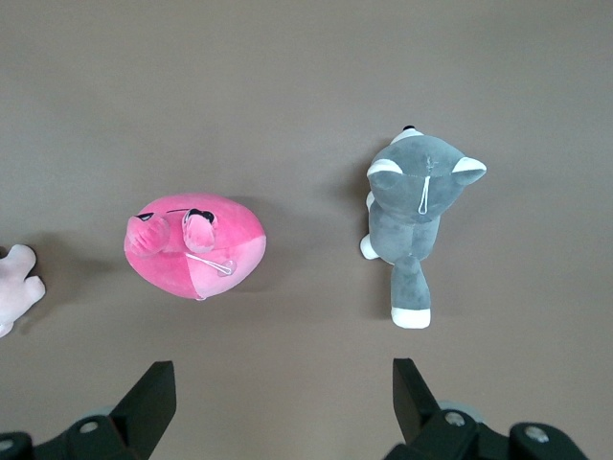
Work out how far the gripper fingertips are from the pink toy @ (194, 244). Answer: The gap between the jaw tips and the pink toy @ (194, 244) is about 275 mm.
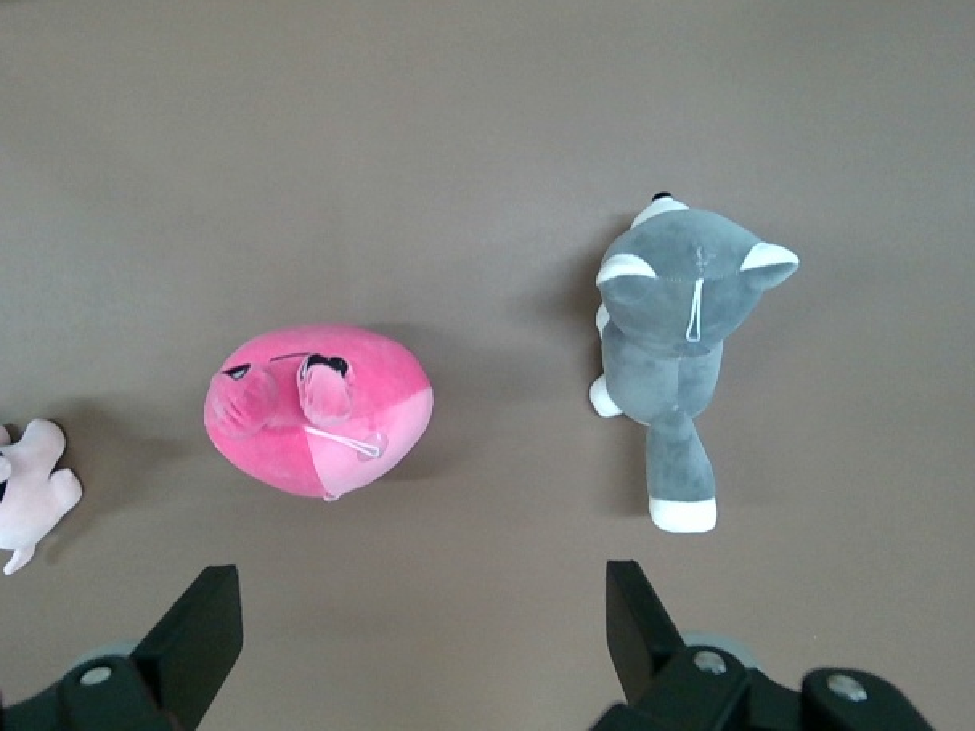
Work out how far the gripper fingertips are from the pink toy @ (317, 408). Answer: The gap between the jaw tips and the pink toy @ (317, 408) is about 270 mm.
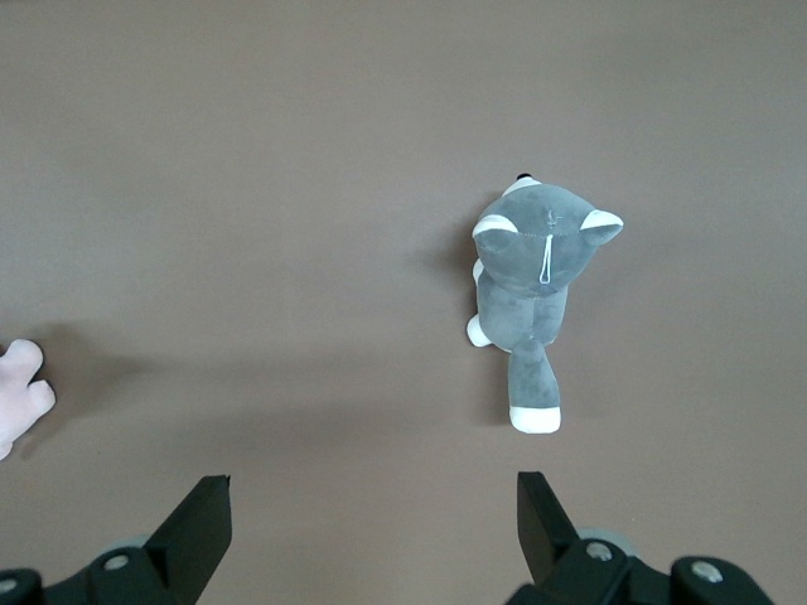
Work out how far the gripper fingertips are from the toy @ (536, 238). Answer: The gap between the jaw tips and the toy @ (536, 238) is about 340 mm.
